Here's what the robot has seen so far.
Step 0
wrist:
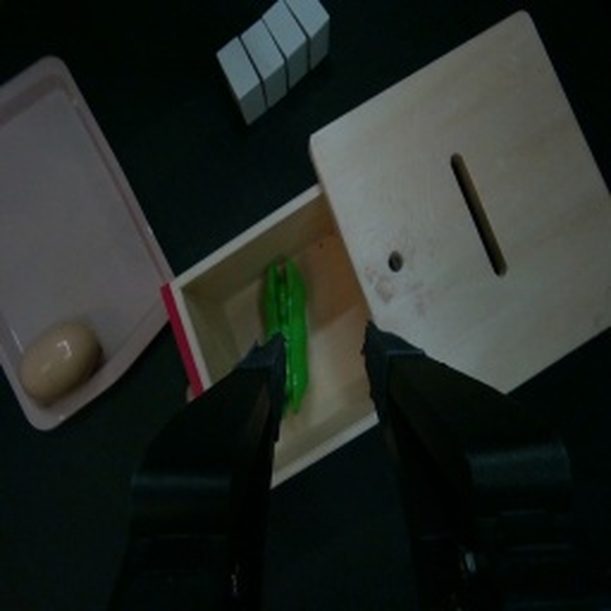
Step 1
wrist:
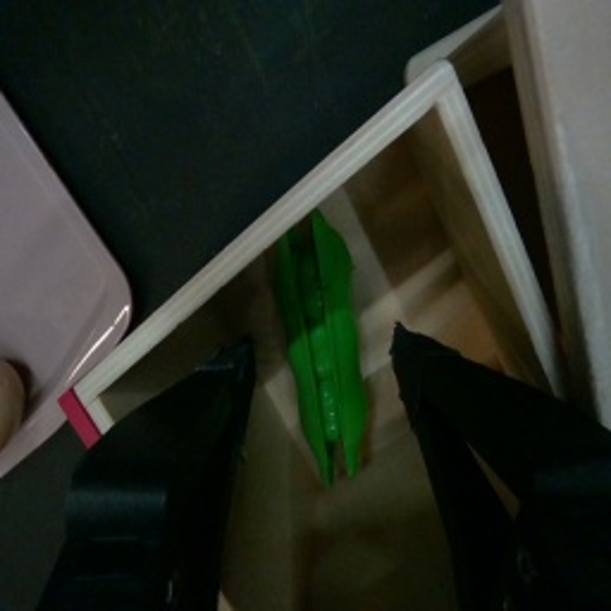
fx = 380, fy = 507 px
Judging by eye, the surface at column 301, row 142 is 15.9 cm from the camera.
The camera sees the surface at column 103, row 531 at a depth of 7.0 cm.
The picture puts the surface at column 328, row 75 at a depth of 15.3 cm.
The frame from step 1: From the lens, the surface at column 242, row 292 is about 17.1 cm away.
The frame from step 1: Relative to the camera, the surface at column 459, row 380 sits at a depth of 9.9 cm.
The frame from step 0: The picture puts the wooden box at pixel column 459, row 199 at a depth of 22.5 cm.
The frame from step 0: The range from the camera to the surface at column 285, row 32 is 30.2 cm.
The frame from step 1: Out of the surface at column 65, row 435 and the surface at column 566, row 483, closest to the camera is the surface at column 566, row 483.
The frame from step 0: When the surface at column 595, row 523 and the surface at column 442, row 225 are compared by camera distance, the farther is the surface at column 595, row 523.
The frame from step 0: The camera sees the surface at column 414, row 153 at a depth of 22.8 cm.
